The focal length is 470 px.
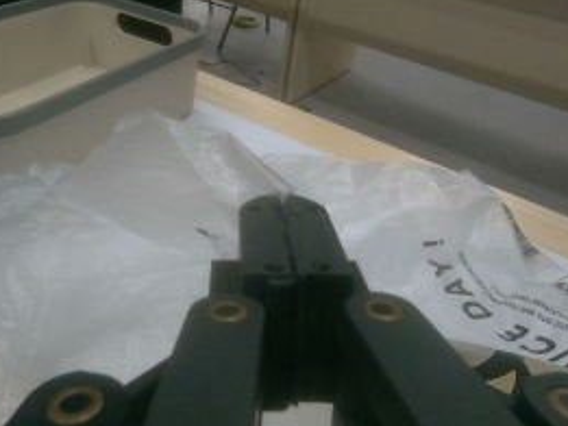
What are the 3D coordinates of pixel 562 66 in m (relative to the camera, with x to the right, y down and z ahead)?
(0.812, -0.433, 1.460)

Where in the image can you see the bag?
(46,257)

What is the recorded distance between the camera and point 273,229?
9.9 centimetres

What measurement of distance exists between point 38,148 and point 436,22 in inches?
59.41

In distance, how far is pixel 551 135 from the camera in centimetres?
214.8

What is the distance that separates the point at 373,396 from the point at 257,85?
2.14m

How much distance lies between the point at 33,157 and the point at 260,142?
21.6 cm

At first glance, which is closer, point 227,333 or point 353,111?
point 227,333

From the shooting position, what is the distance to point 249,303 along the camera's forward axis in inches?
2.86

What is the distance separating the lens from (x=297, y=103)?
2055mm

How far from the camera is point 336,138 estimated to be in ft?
1.75

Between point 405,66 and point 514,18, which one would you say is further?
point 405,66

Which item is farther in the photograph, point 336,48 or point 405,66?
point 405,66

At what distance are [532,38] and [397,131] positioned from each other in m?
0.62

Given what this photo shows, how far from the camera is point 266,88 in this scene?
2.12 meters

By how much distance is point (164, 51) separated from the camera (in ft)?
1.34

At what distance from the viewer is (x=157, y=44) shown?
19.92 inches

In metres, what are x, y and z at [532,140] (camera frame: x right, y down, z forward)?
(1.036, -0.309, 2.091)
